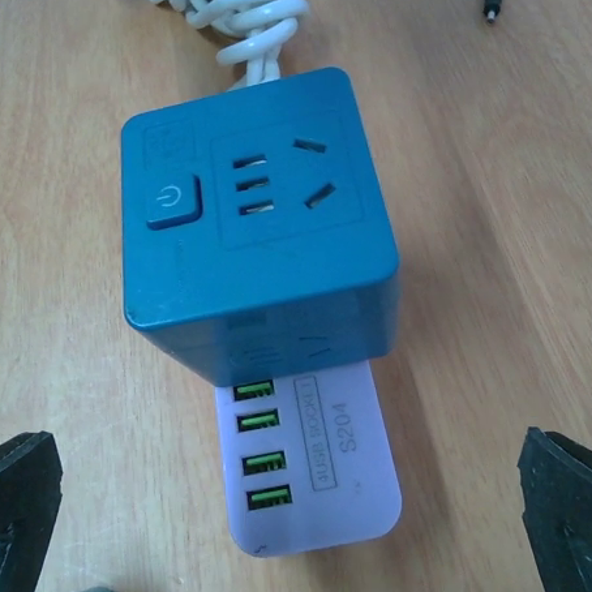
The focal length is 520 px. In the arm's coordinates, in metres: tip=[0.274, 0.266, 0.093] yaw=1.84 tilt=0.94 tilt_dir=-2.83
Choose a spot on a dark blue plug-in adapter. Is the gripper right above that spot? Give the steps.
Dark blue plug-in adapter: at (260, 256)
Where the gripper would land: (300, 490)
Gap right in the picture ≈ -0.006 m
Gap up in the picture ≈ 0.040 m
Picture right, in the arm's axes = (cos(yaw), sin(yaw)) = (cos(1.84), sin(1.84)) = (-0.266, 0.964)
Picture up, in the arm's axes = (-sin(yaw), cos(yaw)) = (-0.964, -0.266)
Move = gap right * picture right + gap up * picture up = -0.006 * (-0.266, 0.964) + 0.040 * (-0.964, -0.266) = (-0.037, -0.016) m
New position = tip + move = (0.274, 0.266) + (-0.037, -0.016) = (0.237, 0.250) m
Length of the move = sqrt((-0.037)^2 + (-0.016)^2) = 0.040 m
Lined up (within 0.02 m)? 0.040 >= 0.02, so no
